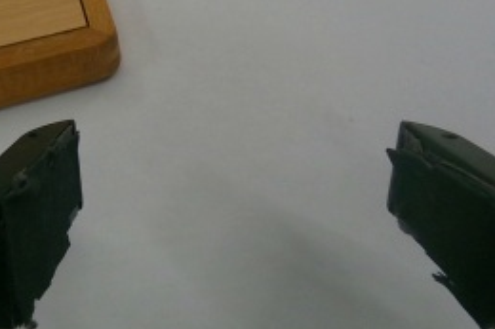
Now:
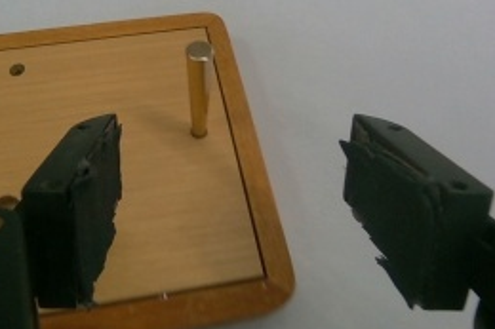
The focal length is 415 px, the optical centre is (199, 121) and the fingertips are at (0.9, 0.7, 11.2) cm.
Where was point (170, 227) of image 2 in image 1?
[5, 5]
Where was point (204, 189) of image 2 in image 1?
out of view
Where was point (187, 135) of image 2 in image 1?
out of view
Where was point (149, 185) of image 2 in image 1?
out of view
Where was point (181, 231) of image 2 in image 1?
[15, 7]
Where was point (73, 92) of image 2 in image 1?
out of view
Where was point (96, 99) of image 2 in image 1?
out of view
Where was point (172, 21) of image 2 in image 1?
out of view
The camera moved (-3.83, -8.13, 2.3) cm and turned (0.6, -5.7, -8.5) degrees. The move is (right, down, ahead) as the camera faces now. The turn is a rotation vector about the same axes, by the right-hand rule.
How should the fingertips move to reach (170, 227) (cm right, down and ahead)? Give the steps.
In image 1: (5, 5)
Lens distortion: small
With the camera's turn undone = (5, 5) rotated by (-0.6, 5.7, 8.5) degrees = (71, -9)
Parallax in y = -9 − 227 = -236 px
Pixels from centre = -9 − 121 = -130 px
Depth = (focal length × move down − pixels from centre × move ahead) ÷ parallax = (415 × (-8.13) − (-130) × 2.3) ÷ (-236) = (-3373.95 − (-299)) ÷ (-236) = -3074.95 ÷ (-236) = 13.0 cm
Right of the camera = (x − centre x) × depth ÷ focal length = (170 − 199) × 13.0 ÷ 415 = -0.9 cm
Down from the camera = (y − centre y) × depth ÷ focal length = (227 − 121) × 13.0 ÷ 415 = 3.3 cm
Offset = (right, down, depth) − fingertips = (-0.9, 3.3, 13.0) − (0.9, 0.7, 11.2) = (-1.8, 2.6, 1.8) cm
Between the fingers? no
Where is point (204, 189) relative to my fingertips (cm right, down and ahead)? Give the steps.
In image 1: out of view, so can't triangulate
Estimated depth ≈ 13.6 cm
Right of the camera = (x − centre x) × depth ÷ focal length = (204 − 199) × 13.6 ÷ 415 = 0.2 cm
Down from the camera = (y − centre y) × depth ÷ focal length = (189 − 121) × 13.6 ÷ 415 = 2.2 cm
Offset = (right, down, depth) − fingertips = (0.2, 2.2, 13.6) − (0.9, 0.7, 11.2) = (-0.7, 1.5, 2.4) cm
Between the fingers? no
